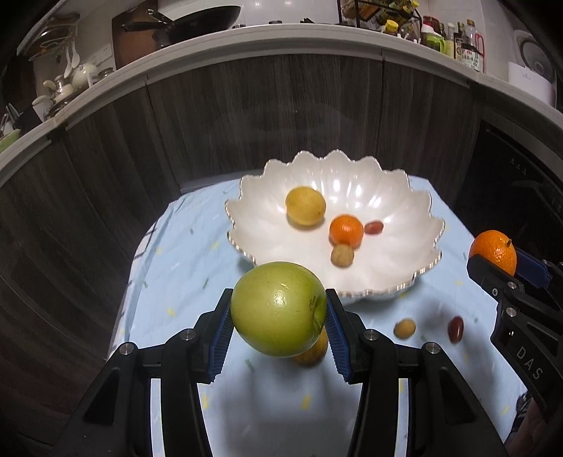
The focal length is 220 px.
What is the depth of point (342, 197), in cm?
34.8
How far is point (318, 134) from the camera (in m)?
0.503
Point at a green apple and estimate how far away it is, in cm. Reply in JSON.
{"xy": [278, 302], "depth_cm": 8.4}
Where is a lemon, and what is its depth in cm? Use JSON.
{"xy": [305, 204], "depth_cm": 28.0}
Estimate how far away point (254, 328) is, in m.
0.081
